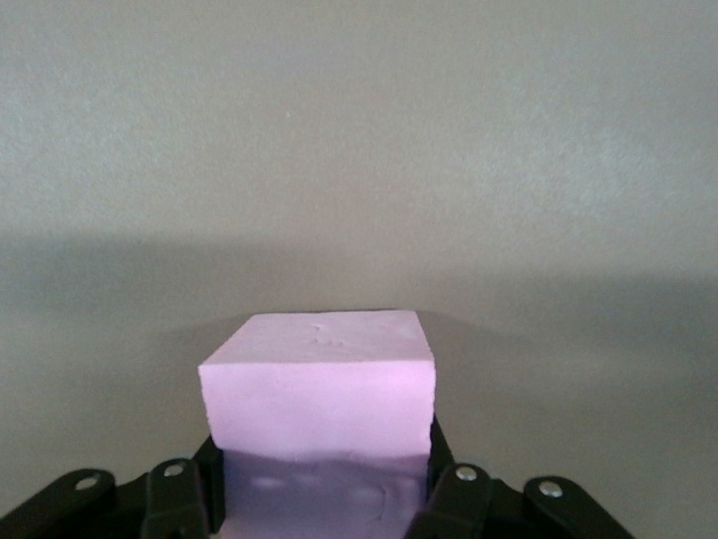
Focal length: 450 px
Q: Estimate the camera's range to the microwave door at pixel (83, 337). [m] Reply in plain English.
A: I can't see the microwave door here.
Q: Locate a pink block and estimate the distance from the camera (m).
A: (318, 389), 0.114 m
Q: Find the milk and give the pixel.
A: I can't find the milk in this picture.
